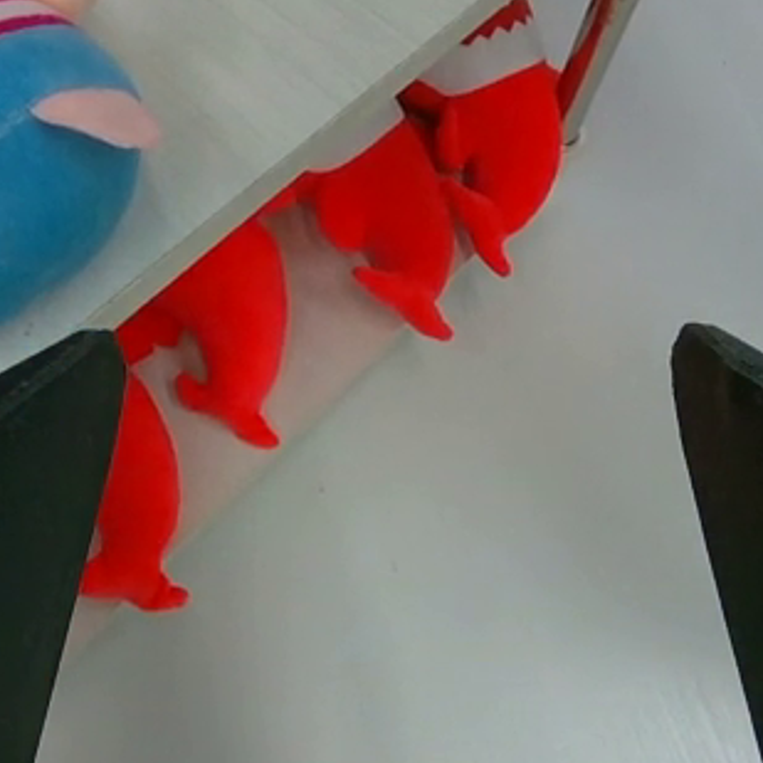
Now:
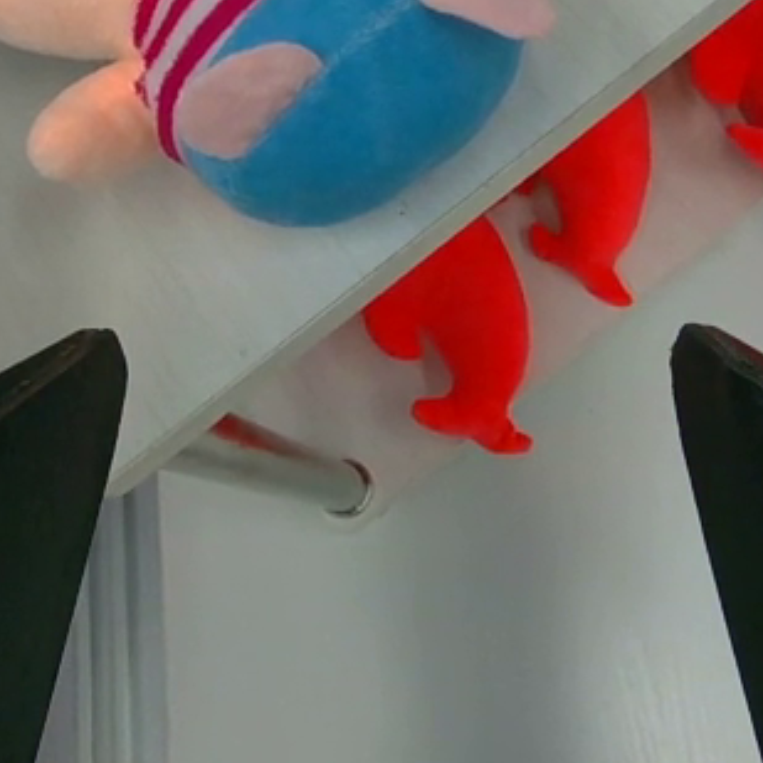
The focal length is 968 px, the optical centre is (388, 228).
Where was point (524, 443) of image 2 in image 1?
[180, 597]
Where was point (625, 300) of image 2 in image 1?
[272, 441]
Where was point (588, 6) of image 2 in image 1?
[203, 139]
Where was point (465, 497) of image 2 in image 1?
[122, 671]
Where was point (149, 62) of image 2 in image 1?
out of view
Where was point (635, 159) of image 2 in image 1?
[272, 302]
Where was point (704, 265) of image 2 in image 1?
[346, 404]
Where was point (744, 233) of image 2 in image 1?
[379, 371]
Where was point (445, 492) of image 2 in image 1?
[100, 670]
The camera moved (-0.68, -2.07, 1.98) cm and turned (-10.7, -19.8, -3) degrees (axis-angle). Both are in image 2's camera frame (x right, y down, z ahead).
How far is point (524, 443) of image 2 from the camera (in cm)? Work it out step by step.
Match in image 1: (180, 597)
Lens distortion: small
Without the rotation = (180, 597) rotated by (10.7, 19.8, 3) degrees = (508, 394)
Shift in y = 394 - 443 = -49 px
Pixels from centre = 394 - 228 = 166 px
Depth = (focal length × move down - pixels from centre × move ahead) / shift = (968 × (-2.07) - 166 × 1.98) / (-49) = (-2003.76 - 328.68) / (-49) = -2332.44 / (-49) = 47.6 cm
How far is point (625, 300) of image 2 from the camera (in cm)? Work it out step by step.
Match in image 1: (272, 441)
Lens distortion: small
Without the rotation = (272, 441) rotated by (10.7, 19.8, 3) degrees = (604, 260)
Shift in y = 260 - 300 = -40 px
Pixels from centre = 260 - 228 = 32 px
Depth = (focal length × move down - pixels from centre × move ahead) / shift = (968 × (-2.07) - 32 × 1.98) / (-40) = (-2003.76 - 63.36) / (-40) = -2067.12 / (-40) = 51.7 cm
